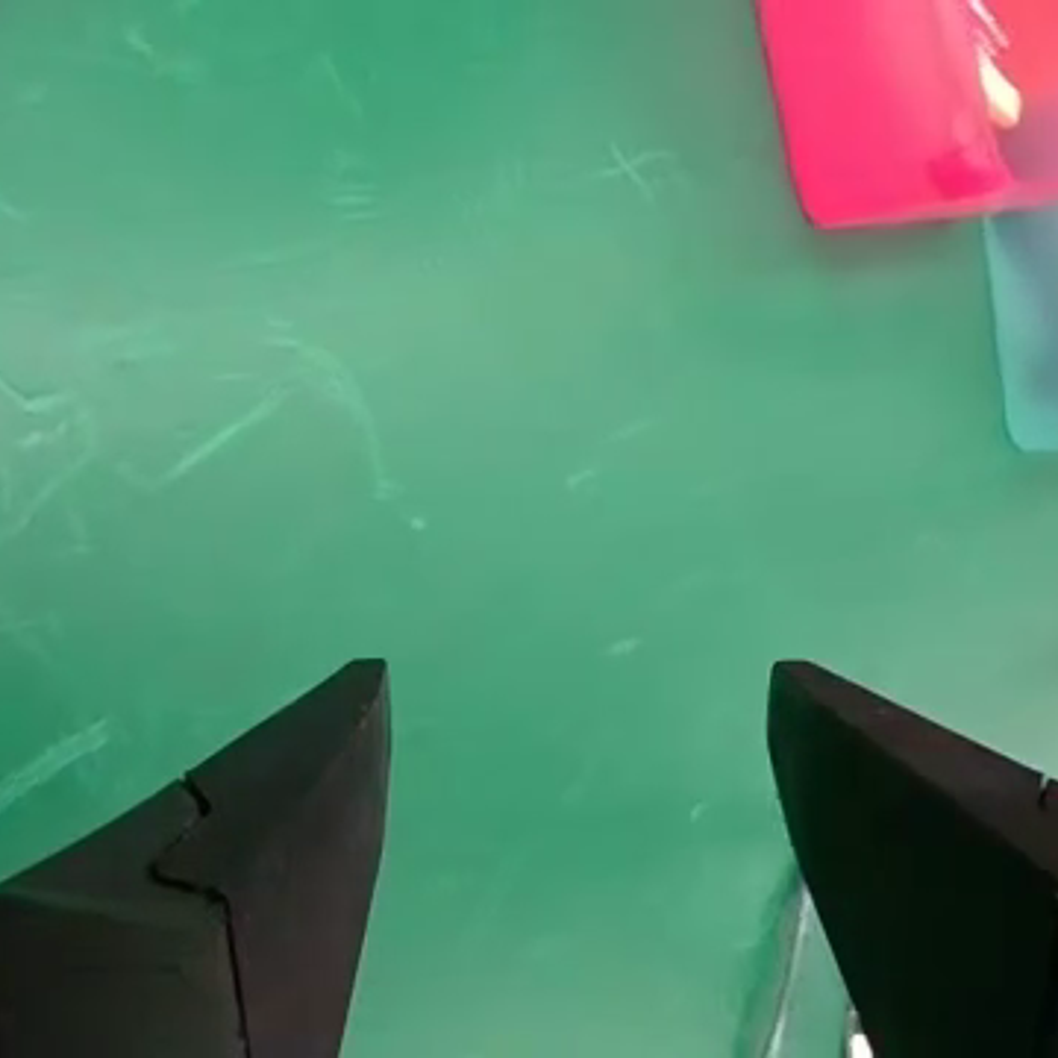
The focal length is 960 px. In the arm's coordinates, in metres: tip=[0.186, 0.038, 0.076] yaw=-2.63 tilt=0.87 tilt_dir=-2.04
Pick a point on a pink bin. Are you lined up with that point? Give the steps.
Pink bin: at (944, 92)
Going straight down, the gripper lands at: (212, 677)
Offset right in the image ≈ 0.208 m
Offset up in the image ≈ 0.172 m
Image right, in the arm's axes = (cos(yaw), sin(yaw)) = (cos(-2.63), sin(-2.63)) = (-0.872, -0.490)
Image up, in the arm's axes = (-sin(yaw), cos(yaw)) = (0.490, -0.872)
Move = offset right × image right + offset up × image up = 0.208 × (-0.872, -0.490) + 0.172 × (0.490, -0.872) = (-0.097, -0.252) m
Target = tip + move = (0.186, 0.038) + (-0.097, -0.252) = (0.089, -0.214) m
Distance to move = √((-0.097)² + (-0.252)²) = 0.270 m
Lined up (within 0.02 m)? 0.270 ≥ 0.02, so no
